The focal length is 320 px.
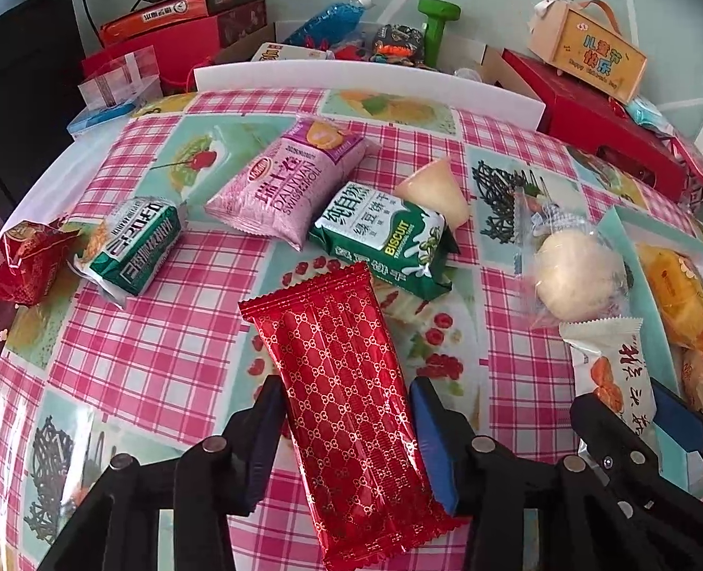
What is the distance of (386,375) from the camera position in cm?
11.3

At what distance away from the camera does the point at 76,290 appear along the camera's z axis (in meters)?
0.16

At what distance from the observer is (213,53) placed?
35.5 cm

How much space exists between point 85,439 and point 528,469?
0.639ft

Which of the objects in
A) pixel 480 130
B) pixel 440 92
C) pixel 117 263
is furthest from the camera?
pixel 440 92

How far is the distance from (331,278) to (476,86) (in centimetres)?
29.5

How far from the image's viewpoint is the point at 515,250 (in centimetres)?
19.5

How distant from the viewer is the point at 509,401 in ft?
0.45

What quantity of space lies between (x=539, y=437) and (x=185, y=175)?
282 mm

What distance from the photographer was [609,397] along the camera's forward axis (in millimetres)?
103

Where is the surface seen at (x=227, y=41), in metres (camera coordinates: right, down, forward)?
(-0.187, -0.383, 0.365)

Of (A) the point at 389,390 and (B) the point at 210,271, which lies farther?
(B) the point at 210,271

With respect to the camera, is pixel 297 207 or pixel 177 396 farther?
pixel 297 207

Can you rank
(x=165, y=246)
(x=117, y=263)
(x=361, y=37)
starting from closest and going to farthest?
(x=117, y=263)
(x=165, y=246)
(x=361, y=37)

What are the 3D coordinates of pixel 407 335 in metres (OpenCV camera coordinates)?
(0.028, 0.025, 0.156)

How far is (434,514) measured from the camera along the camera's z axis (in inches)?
3.44

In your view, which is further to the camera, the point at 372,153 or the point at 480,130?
the point at 480,130

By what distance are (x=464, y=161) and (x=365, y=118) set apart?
89 millimetres

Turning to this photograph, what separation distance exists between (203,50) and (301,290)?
466 mm

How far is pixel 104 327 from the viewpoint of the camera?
14.6 cm

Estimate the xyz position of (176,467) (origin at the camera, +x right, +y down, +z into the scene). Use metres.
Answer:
(-0.043, 0.044, 0.061)

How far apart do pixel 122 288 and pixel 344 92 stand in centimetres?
25.4

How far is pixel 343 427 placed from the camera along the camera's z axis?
0.10 m
